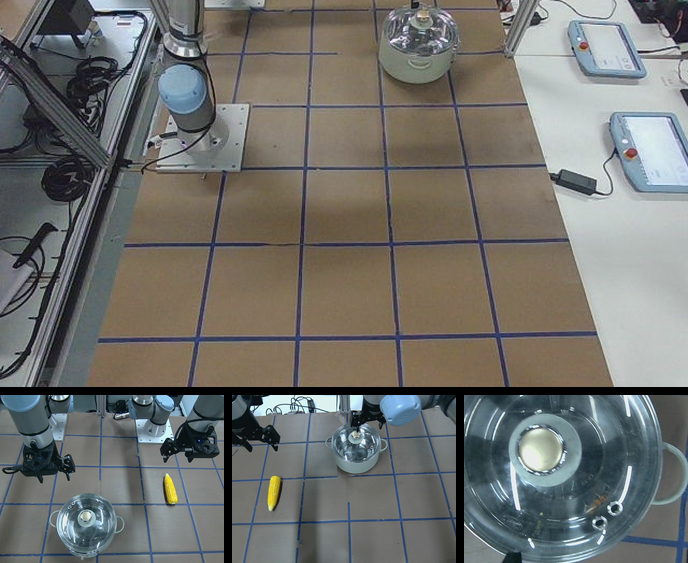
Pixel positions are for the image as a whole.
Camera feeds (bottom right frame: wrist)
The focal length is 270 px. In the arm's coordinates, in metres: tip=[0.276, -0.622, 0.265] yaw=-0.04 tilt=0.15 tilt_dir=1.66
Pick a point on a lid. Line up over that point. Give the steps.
Lid: at (587, 423)
Going straight down, the gripper lands at: (596, 515)
Gap right in the image ≈ -0.009 m
Gap up in the image ≈ 0.114 m
Image right, in the arm's axes = (cos(yaw), sin(yaw)) = (cos(-0.04), sin(-0.04)) = (0.999, -0.040)
Image up, in the arm's axes = (-sin(yaw), cos(yaw)) = (0.040, 0.999)
Move = gap right × image right + gap up × image up = -0.009 × (0.999, -0.040) + 0.114 × (0.040, 0.999) = (-0.004, 0.114) m
Target = tip + move = (0.276, -0.622) + (-0.004, 0.114) = (0.272, -0.508) m
Length of the move = √((-0.004)² + 0.114²) = 0.114 m
Lined up to begin with (within 0.02 m)? 0.114 ≥ 0.02, so no
